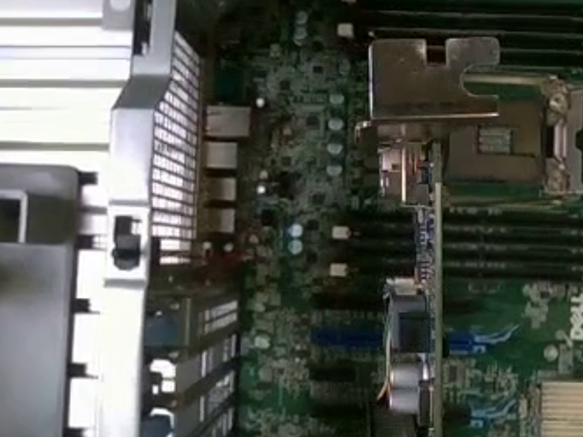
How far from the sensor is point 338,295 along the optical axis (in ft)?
1.30

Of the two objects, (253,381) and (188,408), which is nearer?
(188,408)

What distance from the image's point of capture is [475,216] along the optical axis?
390 millimetres

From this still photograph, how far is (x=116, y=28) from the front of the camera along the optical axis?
28.1 cm

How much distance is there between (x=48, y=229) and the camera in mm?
423

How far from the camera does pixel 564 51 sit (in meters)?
0.39

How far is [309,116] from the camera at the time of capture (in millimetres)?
404

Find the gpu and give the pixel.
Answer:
(417, 318)

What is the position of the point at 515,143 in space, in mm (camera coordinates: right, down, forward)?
(129, -43, 389)

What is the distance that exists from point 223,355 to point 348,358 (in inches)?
2.90

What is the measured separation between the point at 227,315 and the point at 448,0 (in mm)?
221

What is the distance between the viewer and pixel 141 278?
25.6cm

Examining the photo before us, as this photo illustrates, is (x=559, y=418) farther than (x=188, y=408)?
Yes

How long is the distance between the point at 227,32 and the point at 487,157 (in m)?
0.17

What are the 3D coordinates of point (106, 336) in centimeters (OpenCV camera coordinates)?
(-6.6, 4.3, 25.5)

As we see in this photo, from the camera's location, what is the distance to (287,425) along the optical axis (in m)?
0.40

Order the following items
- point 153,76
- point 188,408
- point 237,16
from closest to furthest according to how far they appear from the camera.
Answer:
point 153,76
point 188,408
point 237,16

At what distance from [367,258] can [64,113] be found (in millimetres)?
212
